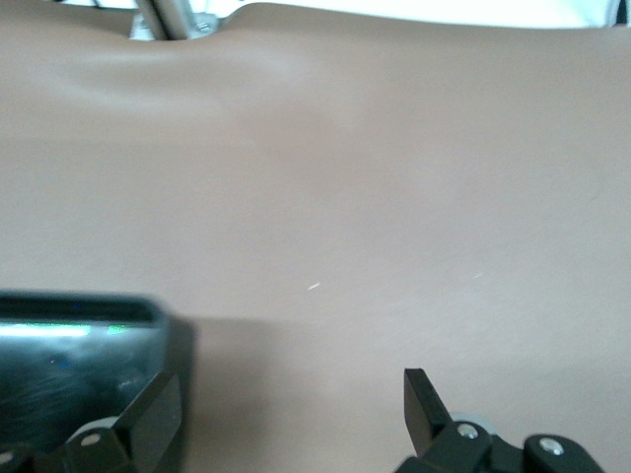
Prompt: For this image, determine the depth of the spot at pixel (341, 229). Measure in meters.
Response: About 0.330 meters from the camera.

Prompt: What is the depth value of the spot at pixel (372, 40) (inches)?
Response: Looks like 15.1 inches.

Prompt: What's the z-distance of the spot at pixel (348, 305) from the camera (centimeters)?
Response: I'd estimate 31.3 centimeters.

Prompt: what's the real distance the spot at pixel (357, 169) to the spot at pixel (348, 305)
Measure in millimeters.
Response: Around 122 millimeters.

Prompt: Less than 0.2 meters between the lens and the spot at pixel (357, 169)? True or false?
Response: False.

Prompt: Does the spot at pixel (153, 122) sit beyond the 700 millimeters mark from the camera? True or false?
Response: False.

